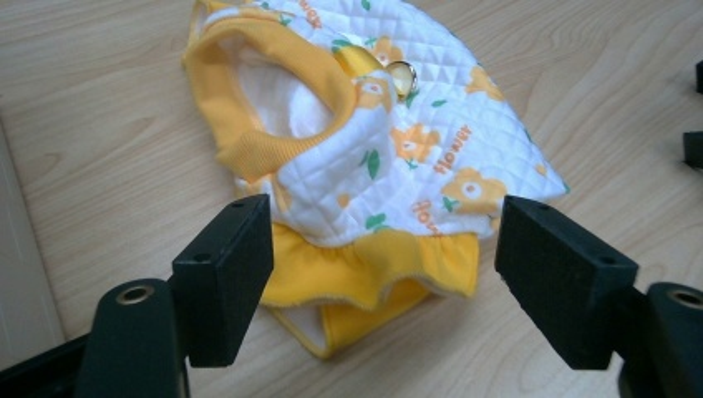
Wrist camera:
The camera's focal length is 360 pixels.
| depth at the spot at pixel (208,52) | 0.186 m |
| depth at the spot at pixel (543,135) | 0.224 m |
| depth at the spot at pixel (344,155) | 0.150 m |
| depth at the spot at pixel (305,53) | 0.184 m |
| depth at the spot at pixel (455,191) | 0.163 m |
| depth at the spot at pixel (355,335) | 0.150 m |
